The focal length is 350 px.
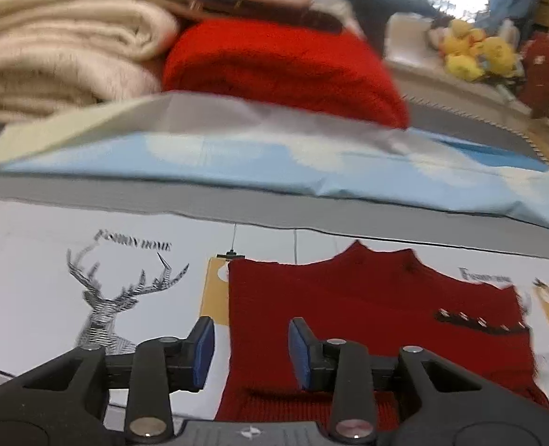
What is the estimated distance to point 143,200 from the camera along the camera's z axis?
22.40 inches

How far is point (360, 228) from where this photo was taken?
1.953ft

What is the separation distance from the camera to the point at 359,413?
0.064 m

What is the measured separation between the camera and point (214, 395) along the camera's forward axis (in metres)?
0.338

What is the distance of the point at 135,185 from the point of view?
1.963 ft

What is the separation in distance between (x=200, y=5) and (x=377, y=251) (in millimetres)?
645

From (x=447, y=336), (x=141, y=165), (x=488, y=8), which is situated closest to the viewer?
(x=447, y=336)

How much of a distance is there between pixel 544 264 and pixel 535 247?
5.3cm

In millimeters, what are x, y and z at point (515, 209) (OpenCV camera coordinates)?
(573, -39, 693)

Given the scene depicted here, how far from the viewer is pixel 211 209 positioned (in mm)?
575

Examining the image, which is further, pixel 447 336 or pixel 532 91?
pixel 532 91

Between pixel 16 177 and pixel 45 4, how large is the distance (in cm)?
43.7

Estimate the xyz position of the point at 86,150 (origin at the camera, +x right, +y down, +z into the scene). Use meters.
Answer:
(-0.373, -0.151, 0.624)

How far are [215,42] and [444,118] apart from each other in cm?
85.9

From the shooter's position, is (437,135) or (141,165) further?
(437,135)

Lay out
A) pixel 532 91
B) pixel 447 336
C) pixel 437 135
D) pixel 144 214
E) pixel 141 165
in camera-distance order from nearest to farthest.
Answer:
pixel 447 336 < pixel 144 214 < pixel 141 165 < pixel 437 135 < pixel 532 91

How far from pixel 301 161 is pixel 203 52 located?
0.297m

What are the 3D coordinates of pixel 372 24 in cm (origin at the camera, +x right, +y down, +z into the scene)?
(26.4, -52.4, 79.8)

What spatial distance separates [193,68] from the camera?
2.143ft

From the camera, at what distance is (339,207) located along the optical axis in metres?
0.631

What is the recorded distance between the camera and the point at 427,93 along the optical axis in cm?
118.2

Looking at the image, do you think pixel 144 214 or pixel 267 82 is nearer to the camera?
pixel 144 214

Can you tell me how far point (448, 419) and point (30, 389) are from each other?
3.57 inches
